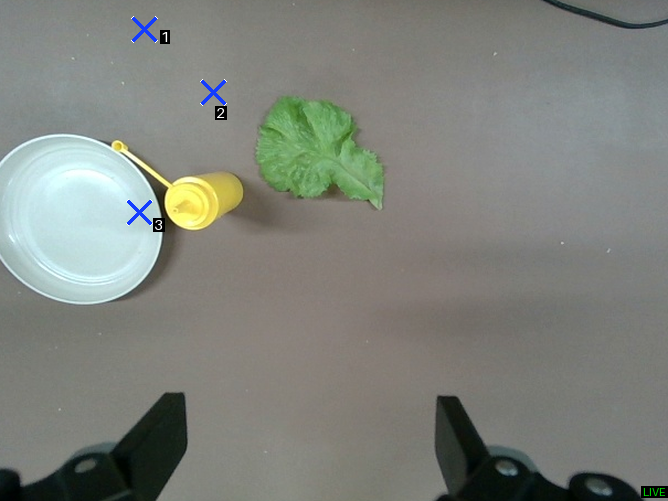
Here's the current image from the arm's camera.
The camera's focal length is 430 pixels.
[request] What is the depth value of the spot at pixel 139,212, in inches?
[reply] 20
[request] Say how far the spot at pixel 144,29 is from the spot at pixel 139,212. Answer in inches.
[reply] 8
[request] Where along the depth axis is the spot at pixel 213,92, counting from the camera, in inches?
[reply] 20
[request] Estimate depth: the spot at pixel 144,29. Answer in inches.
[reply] 19
